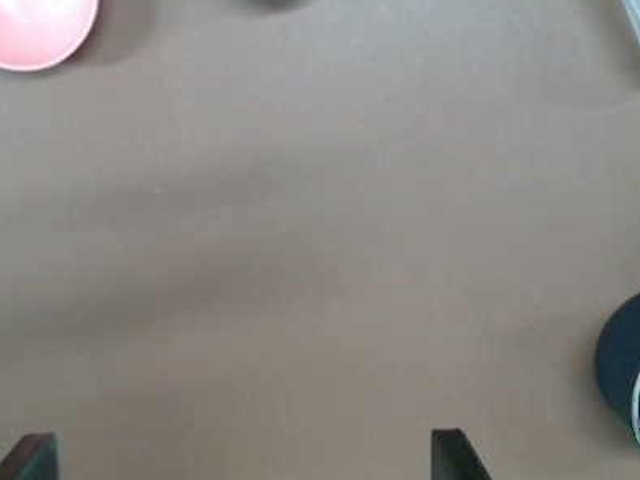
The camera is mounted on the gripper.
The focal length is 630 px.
Which sits closer to the camera, the spot at (49,30) or the spot at (338,472), in this frame?
The spot at (49,30).
How far would I have to move to get from the spot at (338,472) to the spot at (56,167) in a straight line?
0.422 m.
Report the depth value at the spot at (126,253).
0.608 m.
Depth to the spot at (268,451), please.
0.667 m.
How far away from the viewer does the spot at (56,167) sit?
0.584 m.
Work out how far the spot at (482,387) is from the camera's viewpoint.
0.650 m.
